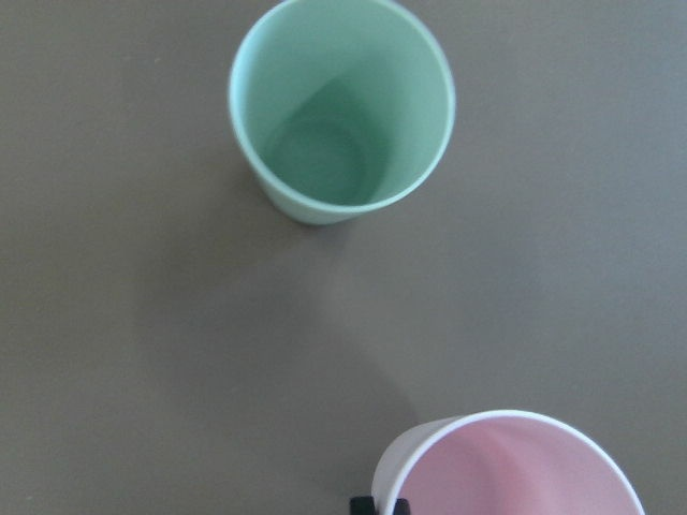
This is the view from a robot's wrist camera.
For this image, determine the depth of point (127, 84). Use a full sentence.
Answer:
Relative to the camera, point (127, 84) sits at a depth of 10 in.
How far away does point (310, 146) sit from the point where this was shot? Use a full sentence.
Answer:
Looking through the camera, point (310, 146) is about 10 in away.
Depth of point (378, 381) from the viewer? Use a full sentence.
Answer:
The distance between the camera and point (378, 381) comes out to 10 in.
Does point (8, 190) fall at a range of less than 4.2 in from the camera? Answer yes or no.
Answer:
No.
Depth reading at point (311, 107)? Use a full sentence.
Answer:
The distance from the camera to point (311, 107) is 9 in.
